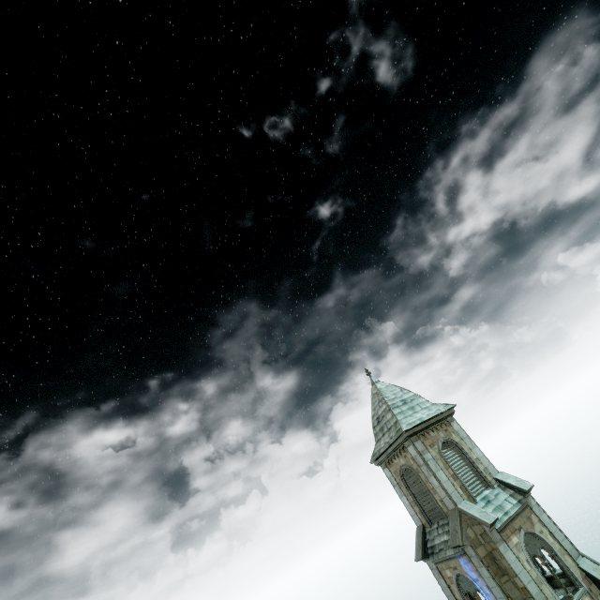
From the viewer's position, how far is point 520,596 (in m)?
15.5

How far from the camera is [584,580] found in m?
16.3

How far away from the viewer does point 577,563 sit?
55.1 ft

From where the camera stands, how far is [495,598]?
1611cm

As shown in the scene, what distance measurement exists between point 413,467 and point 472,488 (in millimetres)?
3621

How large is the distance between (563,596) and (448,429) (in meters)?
10.2

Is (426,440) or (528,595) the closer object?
(528,595)

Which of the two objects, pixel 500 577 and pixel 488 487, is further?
pixel 488 487

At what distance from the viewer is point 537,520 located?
59.3ft

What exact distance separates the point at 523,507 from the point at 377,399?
426 inches

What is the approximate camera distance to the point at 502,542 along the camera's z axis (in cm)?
1664

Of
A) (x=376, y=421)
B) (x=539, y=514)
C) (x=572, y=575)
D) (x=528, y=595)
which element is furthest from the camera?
(x=376, y=421)

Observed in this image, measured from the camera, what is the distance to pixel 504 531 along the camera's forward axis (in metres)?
17.1

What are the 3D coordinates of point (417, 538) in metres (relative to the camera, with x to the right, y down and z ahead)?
(8.10, 16.43, 20.66)

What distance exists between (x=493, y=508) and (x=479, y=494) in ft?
3.64

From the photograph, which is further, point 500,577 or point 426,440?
point 426,440

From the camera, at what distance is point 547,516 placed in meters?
18.4

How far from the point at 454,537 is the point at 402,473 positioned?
16.3 ft

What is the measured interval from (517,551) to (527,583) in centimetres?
132

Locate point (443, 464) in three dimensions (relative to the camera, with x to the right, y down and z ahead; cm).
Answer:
(963, 1101, 2008)

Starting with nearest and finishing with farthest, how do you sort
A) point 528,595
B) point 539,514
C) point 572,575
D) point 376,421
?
point 528,595
point 572,575
point 539,514
point 376,421

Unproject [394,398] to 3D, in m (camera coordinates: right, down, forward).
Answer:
(7.61, 7.98, 24.22)

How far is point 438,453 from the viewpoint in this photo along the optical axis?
67.6 feet
